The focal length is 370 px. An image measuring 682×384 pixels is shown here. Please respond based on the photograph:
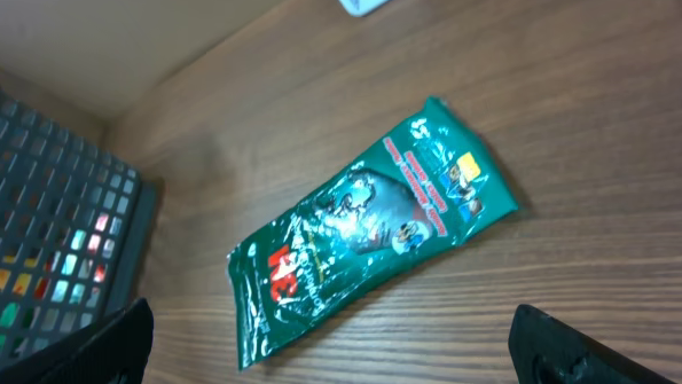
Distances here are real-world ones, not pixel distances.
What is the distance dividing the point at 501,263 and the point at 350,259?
0.124 m

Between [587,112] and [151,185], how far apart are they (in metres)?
0.639

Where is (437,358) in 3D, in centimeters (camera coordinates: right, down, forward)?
(7.0, 12.1, 27.3)

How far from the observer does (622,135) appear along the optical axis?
25.8cm

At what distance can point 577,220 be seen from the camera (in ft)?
0.837

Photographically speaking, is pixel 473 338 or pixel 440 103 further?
pixel 440 103

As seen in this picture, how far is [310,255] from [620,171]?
0.835 feet

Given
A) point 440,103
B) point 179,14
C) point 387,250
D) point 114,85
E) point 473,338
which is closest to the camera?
point 473,338

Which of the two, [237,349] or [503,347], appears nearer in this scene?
[503,347]

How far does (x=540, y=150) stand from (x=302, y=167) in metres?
0.252

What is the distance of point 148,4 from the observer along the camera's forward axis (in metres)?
0.662

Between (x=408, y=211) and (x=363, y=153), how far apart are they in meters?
0.083

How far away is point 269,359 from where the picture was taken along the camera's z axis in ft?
1.182

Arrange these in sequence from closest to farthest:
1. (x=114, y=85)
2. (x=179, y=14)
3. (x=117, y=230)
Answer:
(x=117, y=230)
(x=179, y=14)
(x=114, y=85)

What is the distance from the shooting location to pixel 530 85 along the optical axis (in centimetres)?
31.3

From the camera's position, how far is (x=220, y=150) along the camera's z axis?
1.871 ft

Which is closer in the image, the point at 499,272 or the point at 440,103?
the point at 499,272

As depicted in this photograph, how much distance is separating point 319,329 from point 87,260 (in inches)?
15.50

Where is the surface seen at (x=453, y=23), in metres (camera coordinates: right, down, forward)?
(0.118, -0.177, 0.389)

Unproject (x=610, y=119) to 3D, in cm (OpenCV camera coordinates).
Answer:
(19.2, -5.1, 26.7)

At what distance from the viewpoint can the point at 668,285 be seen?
0.217 metres

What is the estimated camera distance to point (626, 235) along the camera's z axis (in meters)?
0.236

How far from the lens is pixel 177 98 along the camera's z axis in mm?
764
